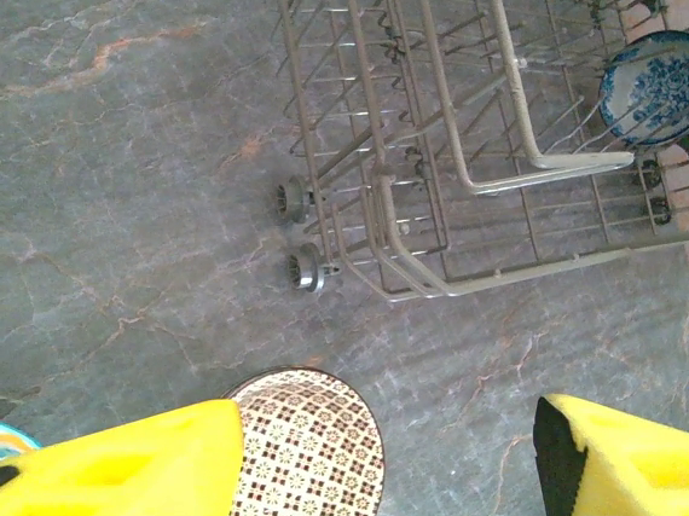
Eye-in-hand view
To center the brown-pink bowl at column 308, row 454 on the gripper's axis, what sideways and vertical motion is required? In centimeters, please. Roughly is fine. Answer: Go 5 cm left and 19 cm down.
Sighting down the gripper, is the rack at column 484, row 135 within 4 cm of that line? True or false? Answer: False
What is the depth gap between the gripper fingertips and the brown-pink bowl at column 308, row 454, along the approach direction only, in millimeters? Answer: That'd be 149 mm.
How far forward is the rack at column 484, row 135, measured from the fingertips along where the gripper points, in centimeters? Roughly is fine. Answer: Roughly 42 cm.
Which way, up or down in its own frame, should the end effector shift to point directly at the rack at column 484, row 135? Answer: It's down.
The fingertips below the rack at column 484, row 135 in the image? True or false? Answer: True.
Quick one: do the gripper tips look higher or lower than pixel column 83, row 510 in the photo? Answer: In the photo, the gripper tips appear higher than pixel column 83, row 510.
